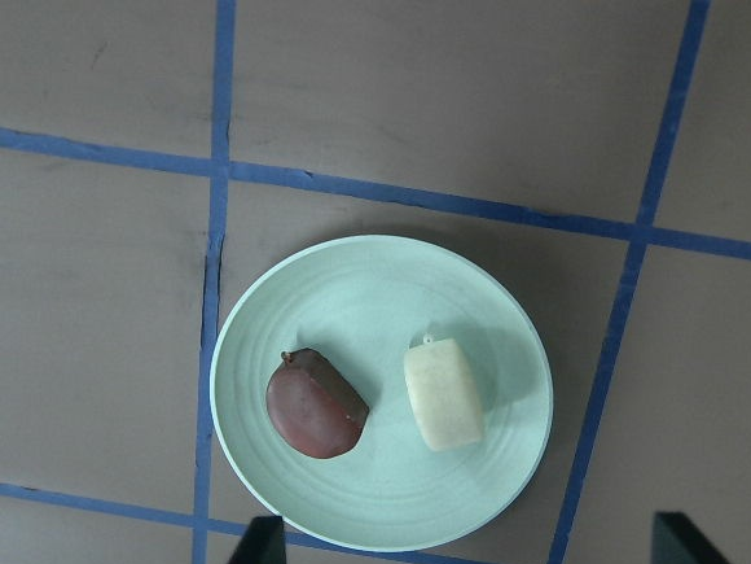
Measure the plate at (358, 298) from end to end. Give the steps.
Actual span ≈ 19.8 cm
Endpoints: (211, 393), (552, 393)
Span in pixels = 552 - 211 = 341 px
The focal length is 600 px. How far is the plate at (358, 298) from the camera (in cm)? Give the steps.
Distance = focal length · actual span / span in pixels = 600 · 19.8 / 341 = 34.8 cm
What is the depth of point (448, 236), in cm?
34.4
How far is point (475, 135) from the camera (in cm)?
32.7
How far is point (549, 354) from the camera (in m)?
0.36
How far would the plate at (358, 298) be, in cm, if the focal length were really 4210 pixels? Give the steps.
Distance = focal length · actual span / span in pixels = 4210 · 19.8 / 341 = 244.5 cm
